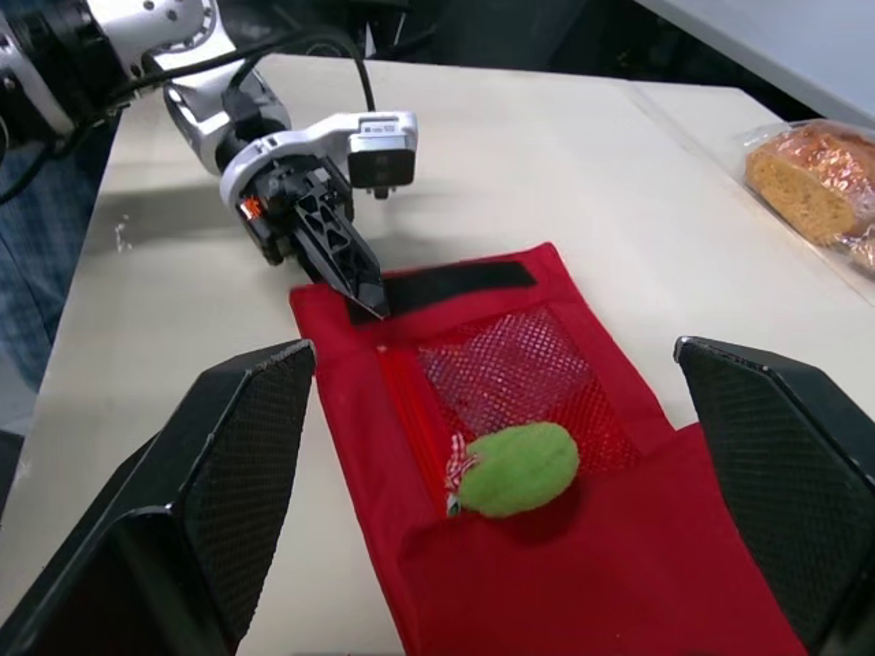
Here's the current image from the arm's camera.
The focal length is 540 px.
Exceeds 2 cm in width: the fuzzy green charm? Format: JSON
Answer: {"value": true}
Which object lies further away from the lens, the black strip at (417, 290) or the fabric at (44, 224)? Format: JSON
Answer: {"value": "fabric"}
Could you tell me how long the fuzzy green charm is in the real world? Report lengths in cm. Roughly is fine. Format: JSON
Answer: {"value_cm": 5}
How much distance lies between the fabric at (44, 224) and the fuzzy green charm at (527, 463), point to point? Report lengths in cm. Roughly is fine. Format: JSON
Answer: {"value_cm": 75}
